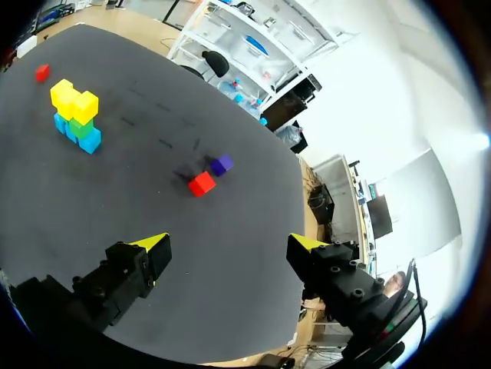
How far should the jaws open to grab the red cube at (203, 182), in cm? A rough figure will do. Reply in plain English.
Width-wise, the red cube at (203, 182) comes in at 4cm.
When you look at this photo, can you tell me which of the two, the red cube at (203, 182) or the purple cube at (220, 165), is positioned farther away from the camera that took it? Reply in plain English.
Out of the red cube at (203, 182) and the purple cube at (220, 165), the one further from the camera is the purple cube.
